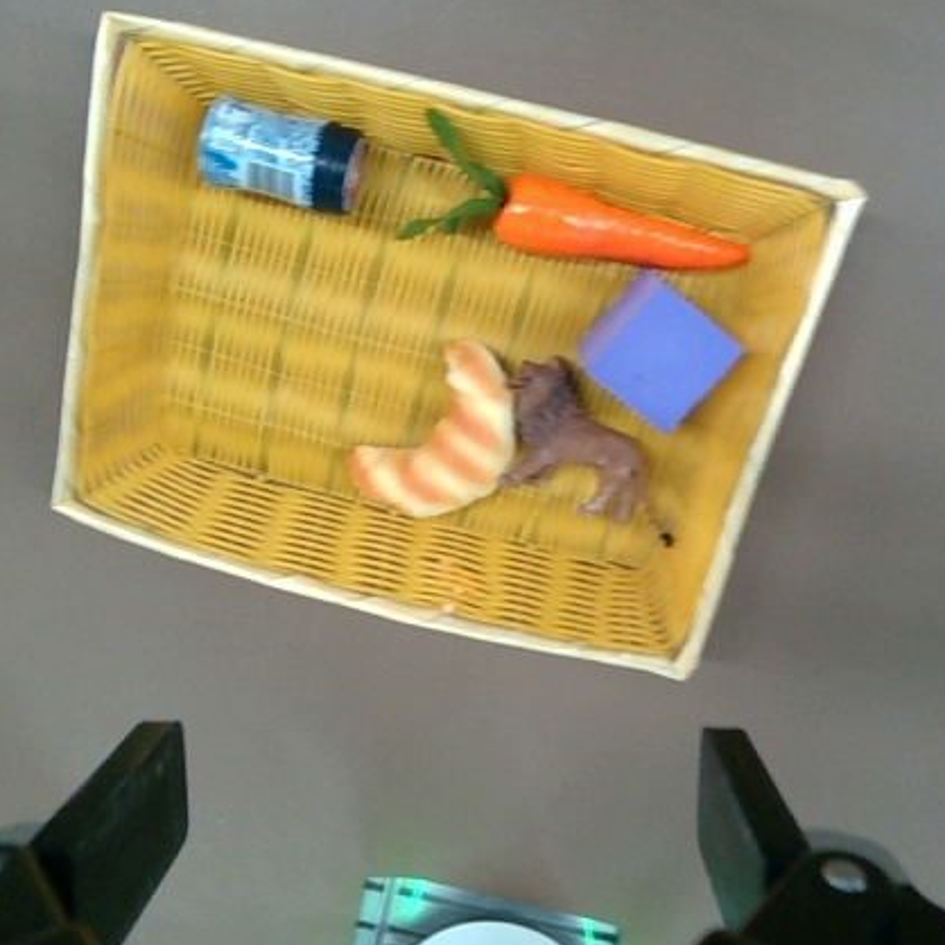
hand-cam up/down offset from the tool axis to the yellow basket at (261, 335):
7 cm up
axial distance tip to the yellow basket:
38 cm
lateral correction for the yellow basket:
left
